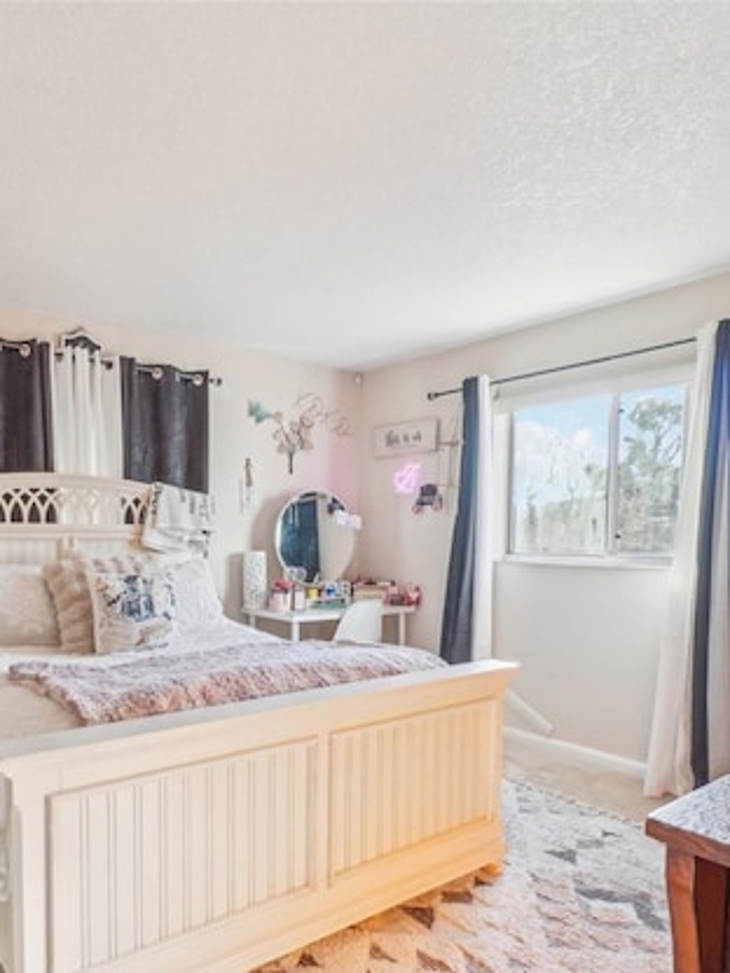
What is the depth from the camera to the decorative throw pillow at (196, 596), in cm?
314.1
